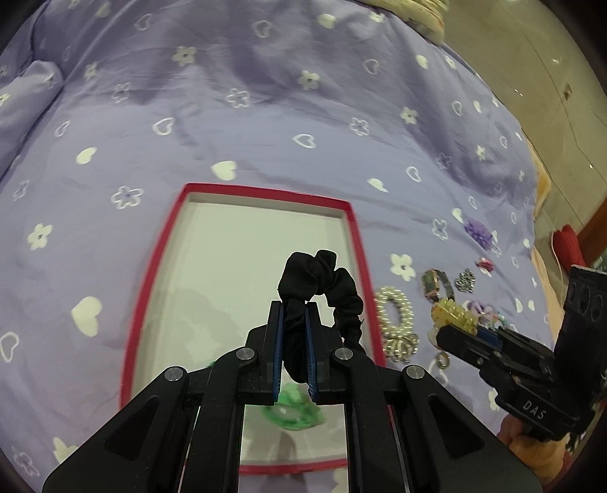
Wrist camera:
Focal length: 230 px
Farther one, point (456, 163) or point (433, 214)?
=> Point (456, 163) is farther.
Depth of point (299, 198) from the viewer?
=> 29.2 cm.
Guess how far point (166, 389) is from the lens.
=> About 5.7 cm from the camera.
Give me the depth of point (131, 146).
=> Roughly 27.5 cm.
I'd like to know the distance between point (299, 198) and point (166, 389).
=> Looks like 26.3 cm.
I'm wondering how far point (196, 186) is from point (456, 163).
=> Around 58.9 cm.
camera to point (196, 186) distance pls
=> Looks like 26.7 cm.
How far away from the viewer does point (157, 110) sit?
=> About 30.3 cm.
